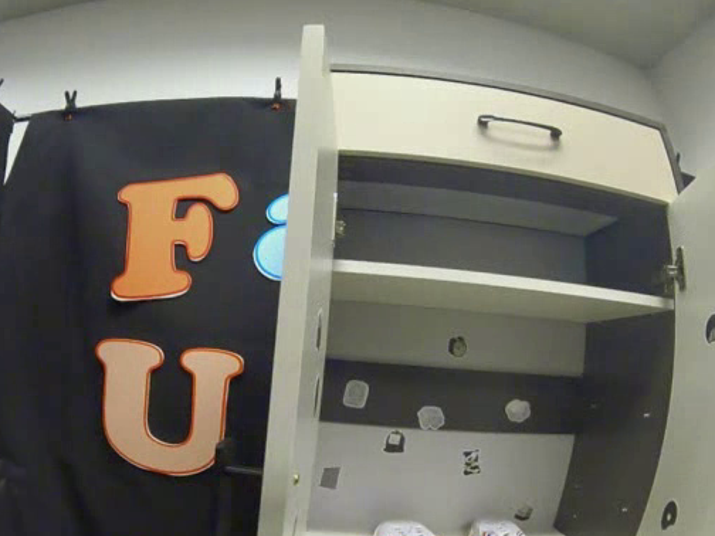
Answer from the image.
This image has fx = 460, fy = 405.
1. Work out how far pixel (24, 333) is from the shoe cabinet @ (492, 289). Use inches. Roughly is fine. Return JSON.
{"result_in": 35}
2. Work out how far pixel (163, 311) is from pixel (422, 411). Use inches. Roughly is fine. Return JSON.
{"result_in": 22}
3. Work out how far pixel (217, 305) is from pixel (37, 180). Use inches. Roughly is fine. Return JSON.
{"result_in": 22}
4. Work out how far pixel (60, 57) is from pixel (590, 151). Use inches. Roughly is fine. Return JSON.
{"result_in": 71}
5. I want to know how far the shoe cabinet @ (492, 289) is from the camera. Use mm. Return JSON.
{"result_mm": 554}
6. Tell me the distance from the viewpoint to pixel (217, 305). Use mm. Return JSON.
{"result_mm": 877}
